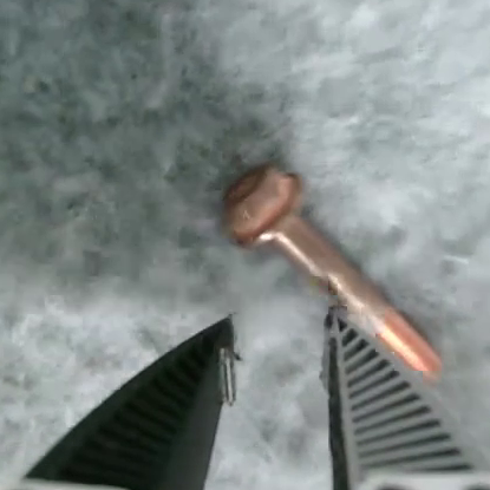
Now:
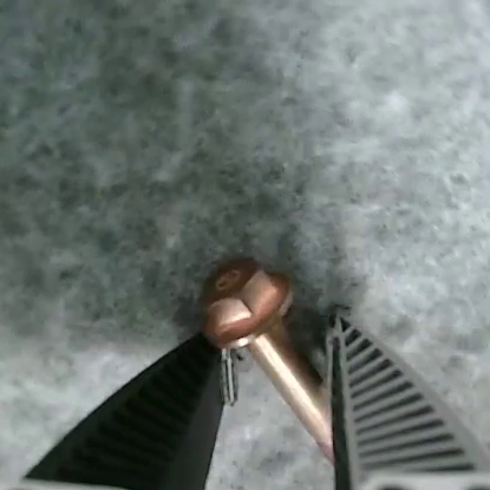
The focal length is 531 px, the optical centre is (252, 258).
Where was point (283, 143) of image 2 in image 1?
[262, 65]
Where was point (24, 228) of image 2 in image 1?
[31, 163]
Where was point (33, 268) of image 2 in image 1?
[43, 200]
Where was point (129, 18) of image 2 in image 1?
out of view
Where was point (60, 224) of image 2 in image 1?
[63, 158]
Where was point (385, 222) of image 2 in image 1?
[365, 134]
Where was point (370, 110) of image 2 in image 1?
[341, 26]
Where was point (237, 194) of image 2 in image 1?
[224, 117]
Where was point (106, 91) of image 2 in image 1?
[94, 27]
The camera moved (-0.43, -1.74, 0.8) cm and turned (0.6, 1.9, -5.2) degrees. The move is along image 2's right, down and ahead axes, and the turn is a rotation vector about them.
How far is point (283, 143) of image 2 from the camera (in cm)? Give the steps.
Match in image 1: (262, 65)
Lens distortion: small
With the camera's turn undone = (262, 65) rotated by (-0.6, -1.9, 5.2) degrees = (262, 72)
Shift in y = 72 − 143 = -71 px
Pixels from centre = 72 − 258 = -186 px
Depth = (focal length × move down − pixels from centre × move ahead) ÷ shift = (531 × (-1.74) − (-186) × 0.8) ÷ (-71) = (-923.94 − (-148.8)) ÷ (-71) = -775.14 ÷ (-71) = 10.9 cm
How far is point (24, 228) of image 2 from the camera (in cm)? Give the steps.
Match in image 1: (31, 163)
Lens distortion: small
With the camera's turn undone = (31, 163) rotated by (-0.6, -1.9, 5.2) degrees = (20, 147)
Shift in y = 147 − 228 = -81 px
Pixels from centre = 147 − 258 = -111 px
Depth = (focal length × move down − pixels from centre × move ahead) ÷ shift = (531 × (-1.74) − (-111) × 0.8) ÷ (-81) = (-923.94 − (-88.8)) ÷ (-81) = -835.14 ÷ (-81) = 10.3 cm
